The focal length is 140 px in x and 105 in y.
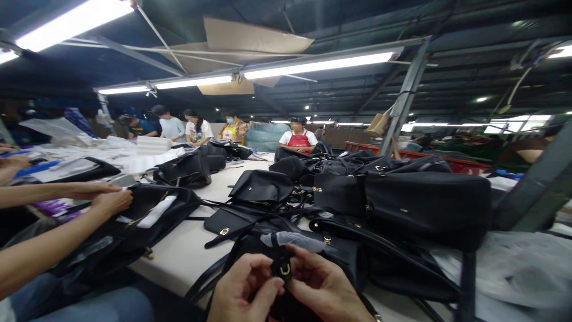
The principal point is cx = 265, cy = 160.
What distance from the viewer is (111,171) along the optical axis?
953mm

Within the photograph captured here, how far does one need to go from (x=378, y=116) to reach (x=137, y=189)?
63.11 inches

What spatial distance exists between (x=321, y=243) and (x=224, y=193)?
0.588 m

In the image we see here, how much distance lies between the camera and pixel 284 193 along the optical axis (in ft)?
2.127

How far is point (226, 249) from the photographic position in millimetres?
389

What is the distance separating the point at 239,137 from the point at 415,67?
5.724 feet

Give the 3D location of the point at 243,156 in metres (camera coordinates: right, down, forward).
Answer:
(-0.227, -0.049, 1.449)

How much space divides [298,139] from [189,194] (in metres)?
1.566

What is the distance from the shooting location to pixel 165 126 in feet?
8.180

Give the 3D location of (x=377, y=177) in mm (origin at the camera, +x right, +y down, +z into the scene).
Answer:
(376, 78, 471)

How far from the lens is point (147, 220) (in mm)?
387

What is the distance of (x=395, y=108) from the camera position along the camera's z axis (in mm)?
1075

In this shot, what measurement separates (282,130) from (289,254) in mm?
3027

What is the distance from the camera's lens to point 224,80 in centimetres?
147.1

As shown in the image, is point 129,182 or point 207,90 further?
point 207,90

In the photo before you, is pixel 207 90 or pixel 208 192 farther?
pixel 207 90

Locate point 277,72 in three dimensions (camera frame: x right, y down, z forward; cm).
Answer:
(10.8, -103.6, 126.3)

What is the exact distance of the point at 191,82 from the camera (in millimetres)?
1620

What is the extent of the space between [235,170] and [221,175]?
5.66 inches

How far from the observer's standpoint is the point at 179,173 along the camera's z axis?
765mm
